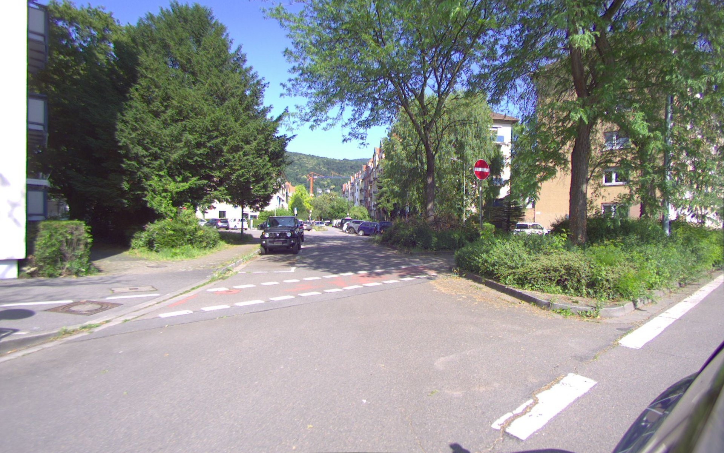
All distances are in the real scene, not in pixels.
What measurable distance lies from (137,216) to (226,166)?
29.8 ft

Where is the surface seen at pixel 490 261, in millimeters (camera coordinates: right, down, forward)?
(3190, 893, 8959)

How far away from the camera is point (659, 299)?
21.4 ft

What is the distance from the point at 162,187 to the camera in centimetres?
1546

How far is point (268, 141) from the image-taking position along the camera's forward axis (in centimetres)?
1932

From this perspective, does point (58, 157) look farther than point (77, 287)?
Yes

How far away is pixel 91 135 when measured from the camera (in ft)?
54.8

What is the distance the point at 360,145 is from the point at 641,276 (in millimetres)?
8577

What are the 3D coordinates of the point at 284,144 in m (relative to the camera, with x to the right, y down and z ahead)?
(-4.38, -4.50, 22.60)

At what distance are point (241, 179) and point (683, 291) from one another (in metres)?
15.8

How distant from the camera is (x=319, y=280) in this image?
9160 mm

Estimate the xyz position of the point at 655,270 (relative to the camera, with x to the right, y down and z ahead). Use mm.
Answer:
(6358, 976, 7966)

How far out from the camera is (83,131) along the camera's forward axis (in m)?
16.6

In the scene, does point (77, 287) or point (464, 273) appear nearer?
point (77, 287)

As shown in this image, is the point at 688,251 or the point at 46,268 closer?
the point at 46,268

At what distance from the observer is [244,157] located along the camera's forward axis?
16879 millimetres

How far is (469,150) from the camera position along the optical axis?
123ft

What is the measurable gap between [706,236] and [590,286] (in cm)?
1023

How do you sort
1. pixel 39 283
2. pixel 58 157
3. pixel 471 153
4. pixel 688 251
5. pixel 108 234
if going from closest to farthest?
pixel 39 283 → pixel 688 251 → pixel 58 157 → pixel 108 234 → pixel 471 153

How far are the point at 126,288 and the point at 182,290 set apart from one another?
1.11 m

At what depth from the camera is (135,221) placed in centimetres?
2101

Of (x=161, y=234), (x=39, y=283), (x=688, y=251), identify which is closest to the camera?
(x=39, y=283)

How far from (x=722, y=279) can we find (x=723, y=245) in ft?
13.3
